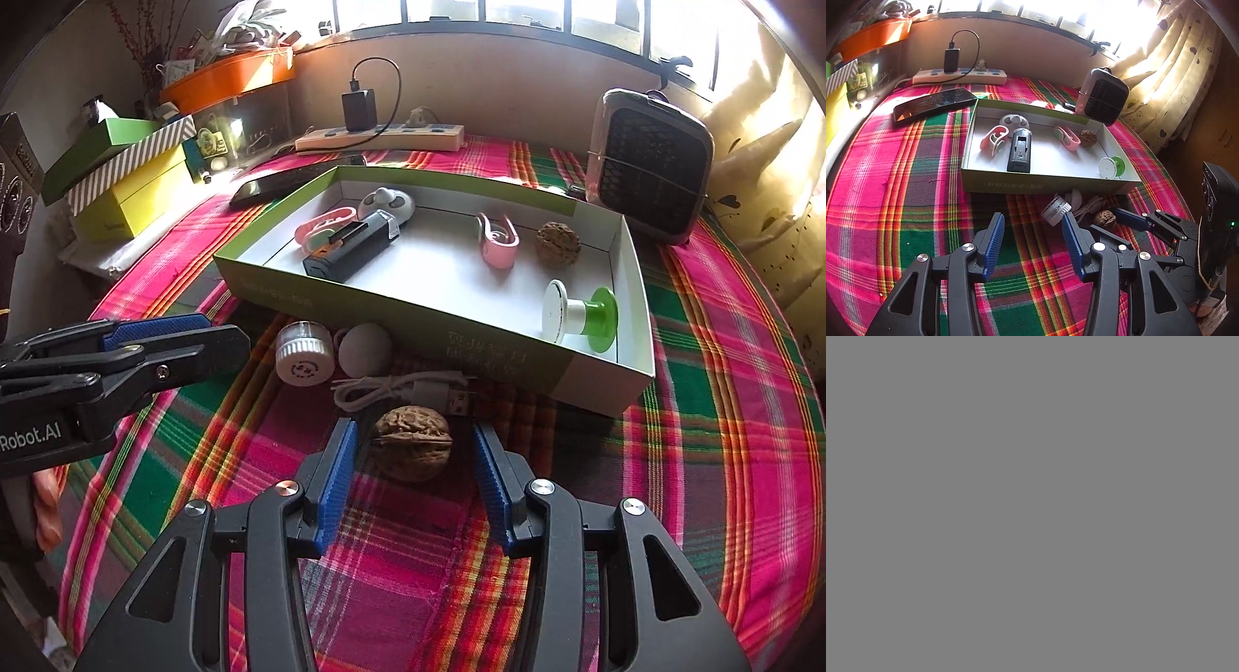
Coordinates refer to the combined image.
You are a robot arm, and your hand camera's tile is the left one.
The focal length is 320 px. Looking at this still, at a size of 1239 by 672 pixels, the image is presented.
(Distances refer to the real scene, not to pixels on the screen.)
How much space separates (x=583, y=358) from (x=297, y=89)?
0.703 metres

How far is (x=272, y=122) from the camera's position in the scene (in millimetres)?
467

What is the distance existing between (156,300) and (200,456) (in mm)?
166

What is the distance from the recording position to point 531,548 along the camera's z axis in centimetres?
6.3

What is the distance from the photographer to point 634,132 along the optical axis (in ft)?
0.544

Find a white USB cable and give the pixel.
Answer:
(408,391)

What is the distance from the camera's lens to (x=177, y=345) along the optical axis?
0.087 m

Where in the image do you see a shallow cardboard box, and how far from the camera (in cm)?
(414, 310), 12.7 cm

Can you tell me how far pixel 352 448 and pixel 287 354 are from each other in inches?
1.89

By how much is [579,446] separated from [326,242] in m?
0.179

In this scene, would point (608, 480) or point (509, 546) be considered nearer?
point (509, 546)

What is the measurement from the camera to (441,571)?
0.093 m

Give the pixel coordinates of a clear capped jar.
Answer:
(305,351)

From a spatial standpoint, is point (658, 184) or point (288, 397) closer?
point (288, 397)

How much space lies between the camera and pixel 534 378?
128 millimetres

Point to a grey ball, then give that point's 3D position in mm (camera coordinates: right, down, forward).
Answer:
[365,349], at (-19, 1, 134)

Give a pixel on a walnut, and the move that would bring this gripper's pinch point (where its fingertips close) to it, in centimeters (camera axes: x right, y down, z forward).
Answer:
(557,242), offset (9.0, -10.1, 4.5)

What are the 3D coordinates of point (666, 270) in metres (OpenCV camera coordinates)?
(0.212, -0.063, 0.196)

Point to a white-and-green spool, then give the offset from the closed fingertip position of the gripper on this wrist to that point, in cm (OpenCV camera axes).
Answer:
(579, 315), offset (7.5, -5.1, 0.1)

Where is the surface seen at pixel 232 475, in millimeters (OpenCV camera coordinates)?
(-79, 57, 117)

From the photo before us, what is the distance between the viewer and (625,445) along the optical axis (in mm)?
116

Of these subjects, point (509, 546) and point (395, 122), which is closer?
point (509, 546)

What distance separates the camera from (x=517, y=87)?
36.7cm
